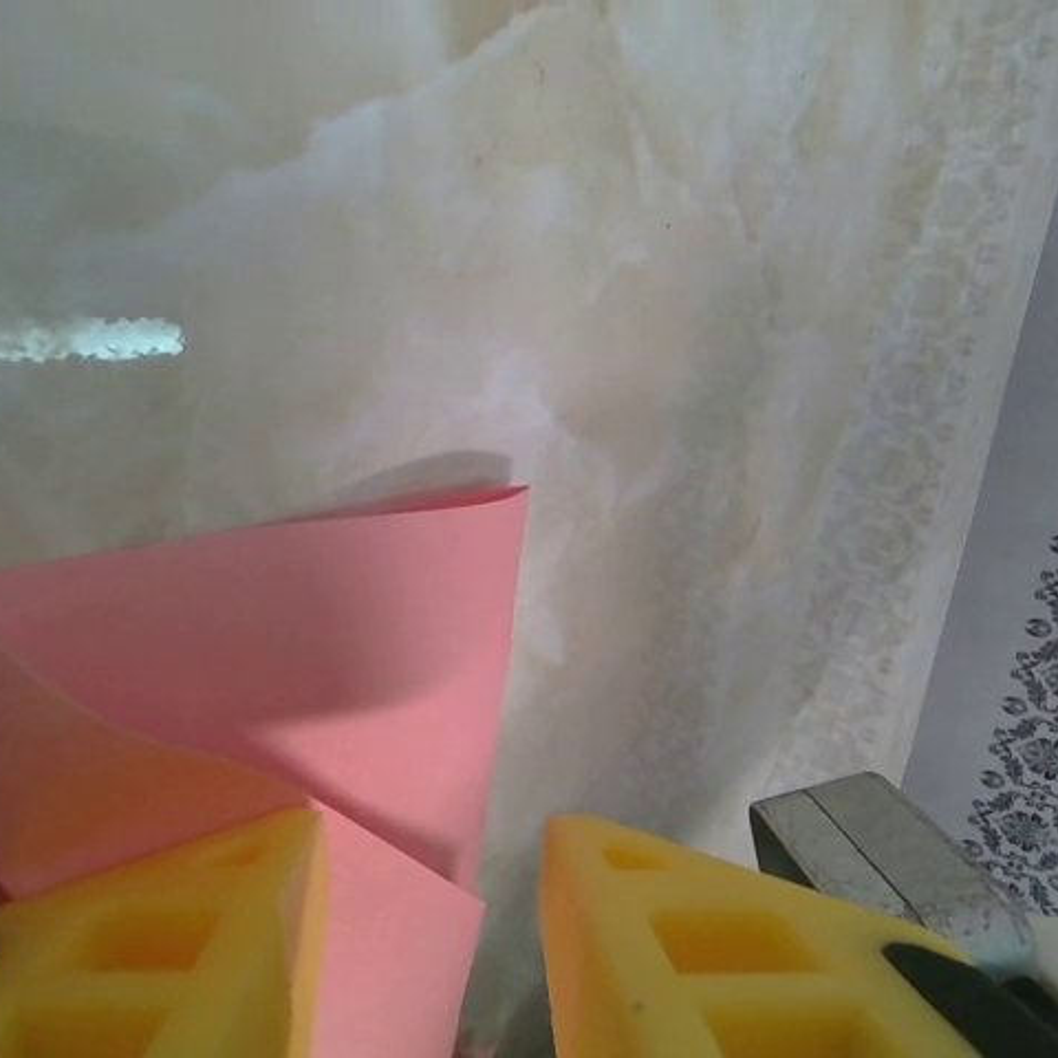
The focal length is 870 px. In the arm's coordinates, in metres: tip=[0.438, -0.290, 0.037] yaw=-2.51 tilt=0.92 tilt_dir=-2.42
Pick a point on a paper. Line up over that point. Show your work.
Paper: pixel (289, 640)
Going straight down, the gripper lands at: (327, 793)
Error right in the image ≈ -0.004 m
Error up in the image ≈ 0.022 m
Image right, in the arm's axes = (cos(yaw), sin(yaw)) = (cos(-2.51), sin(-2.51)) = (-0.807, -0.590)
Image up, in the arm's axes = (-sin(yaw), cos(yaw)) = (0.590, -0.807)
Move = error right · image right + error up · image up = -0.004 · (-0.807, -0.590) + 0.022 · (0.590, -0.807) = (0.016, -0.015) m
Target = tip + move = (0.438, -0.290) + (0.016, -0.015) = (0.454, -0.305) m
Length of the move = √(0.016² + (-0.015)²) = 0.022 m
Lined up already (within 0.02 m)? 0.022 ≥ 0.02, so no
